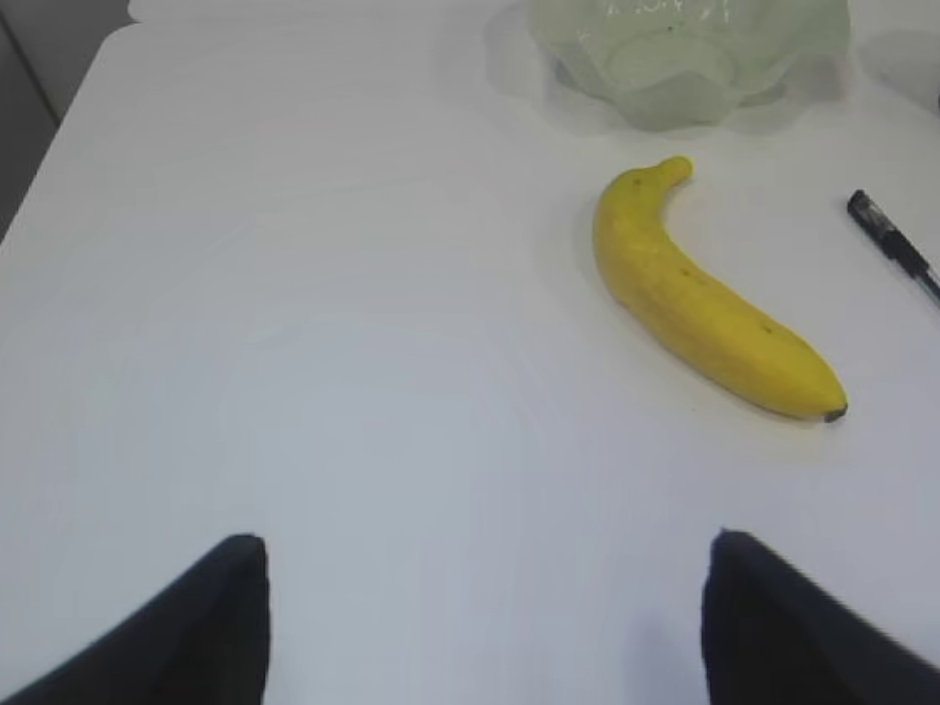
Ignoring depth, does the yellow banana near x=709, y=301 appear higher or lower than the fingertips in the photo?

Higher

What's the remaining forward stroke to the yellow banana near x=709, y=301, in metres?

0.297 metres

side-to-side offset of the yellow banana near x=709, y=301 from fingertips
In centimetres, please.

Right: 11.4 centimetres

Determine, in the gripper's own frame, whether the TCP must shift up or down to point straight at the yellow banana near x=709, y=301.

Down

